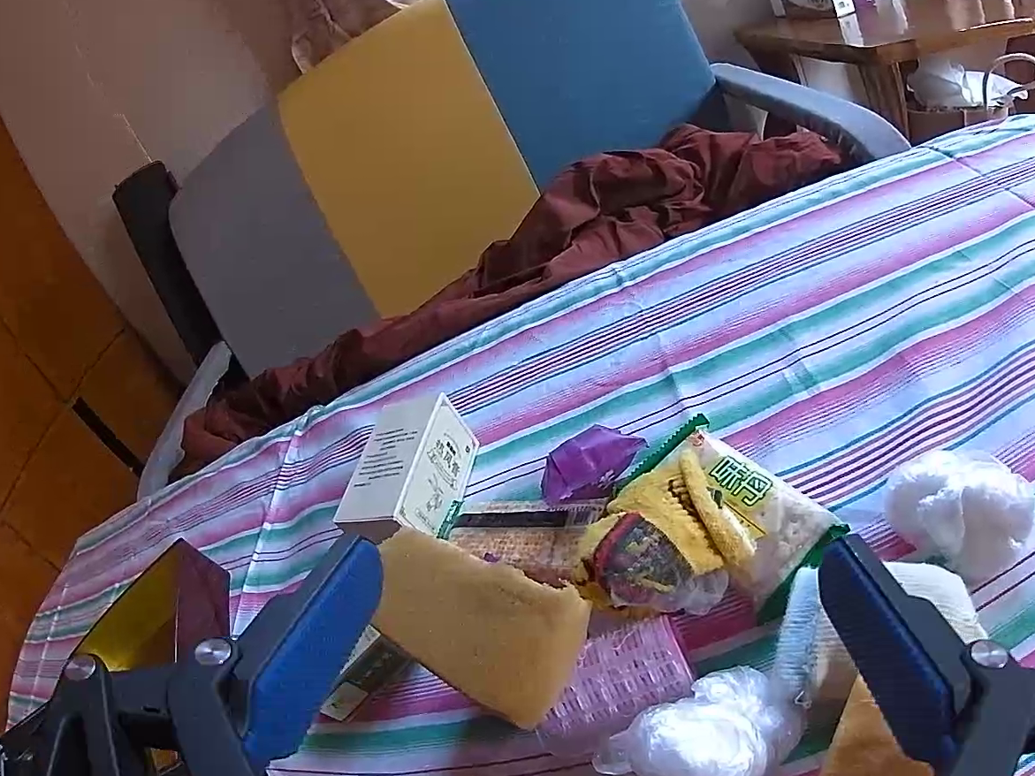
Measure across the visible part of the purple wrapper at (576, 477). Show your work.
Physical size: about 4.8 cm
Edge pixels: (556, 504), (614, 428)
Size in the image = sqrt((614 - 556)^2 + (504 - 428)^2) = 96 px
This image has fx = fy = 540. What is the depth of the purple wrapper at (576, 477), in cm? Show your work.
Depth = focal length * physical size / size in the image = 540 * 4.8 / 96 = 27.0 cm
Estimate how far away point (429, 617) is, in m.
0.166
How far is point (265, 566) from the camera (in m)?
0.351
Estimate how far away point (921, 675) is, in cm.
6.2
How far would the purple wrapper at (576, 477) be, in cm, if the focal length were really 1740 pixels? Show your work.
Depth = focal length * physical size / size in the image = 1740 * 4.8 / 96 = 87.0 cm
